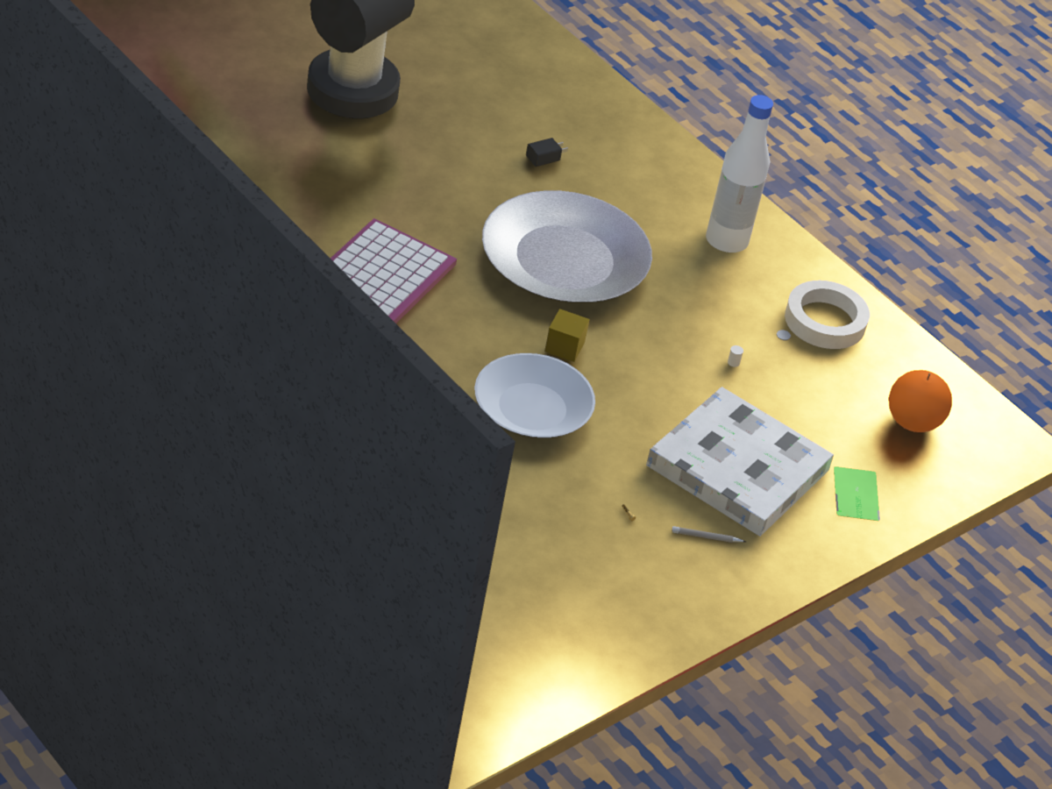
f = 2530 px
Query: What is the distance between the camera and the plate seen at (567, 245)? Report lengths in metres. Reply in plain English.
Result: Around 3.38 m.
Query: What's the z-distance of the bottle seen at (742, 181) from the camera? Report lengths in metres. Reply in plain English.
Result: It's about 3.34 m away.
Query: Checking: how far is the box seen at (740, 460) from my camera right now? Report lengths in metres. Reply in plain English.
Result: I'd say 3.08 m.
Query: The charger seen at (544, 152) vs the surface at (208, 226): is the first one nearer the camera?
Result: No
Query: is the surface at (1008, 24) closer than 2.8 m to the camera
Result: No
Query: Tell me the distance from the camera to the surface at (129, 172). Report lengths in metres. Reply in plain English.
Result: Roughly 2.68 m.
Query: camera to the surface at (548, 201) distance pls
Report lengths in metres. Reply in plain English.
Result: I'd say 3.42 m.
